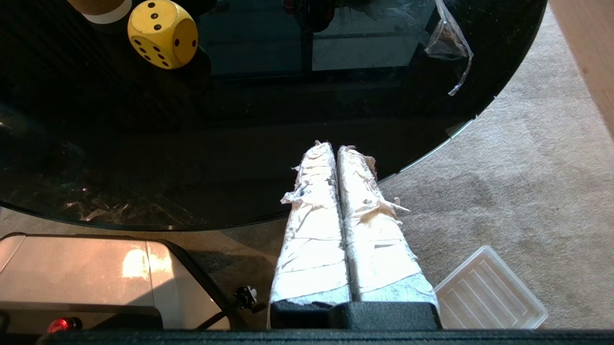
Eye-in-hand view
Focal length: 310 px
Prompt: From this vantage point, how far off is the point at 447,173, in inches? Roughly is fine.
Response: 29 inches

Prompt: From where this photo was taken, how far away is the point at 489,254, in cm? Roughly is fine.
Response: 68 centimetres

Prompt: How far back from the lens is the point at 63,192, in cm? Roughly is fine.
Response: 29 centimetres

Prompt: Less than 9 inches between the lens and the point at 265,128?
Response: No

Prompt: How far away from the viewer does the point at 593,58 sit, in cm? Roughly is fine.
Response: 86 centimetres

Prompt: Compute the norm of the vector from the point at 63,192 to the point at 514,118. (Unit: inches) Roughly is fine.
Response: 37 inches

